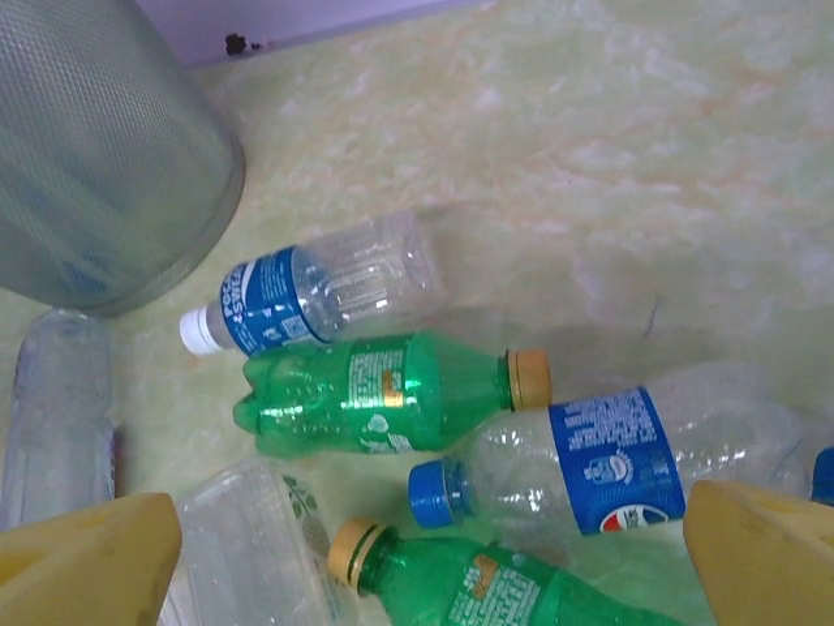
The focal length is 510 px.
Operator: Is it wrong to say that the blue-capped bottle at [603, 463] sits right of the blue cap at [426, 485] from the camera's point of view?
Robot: no
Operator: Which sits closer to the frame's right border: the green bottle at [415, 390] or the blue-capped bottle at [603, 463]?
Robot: the blue-capped bottle
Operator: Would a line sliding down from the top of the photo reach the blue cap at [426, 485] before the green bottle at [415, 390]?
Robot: no
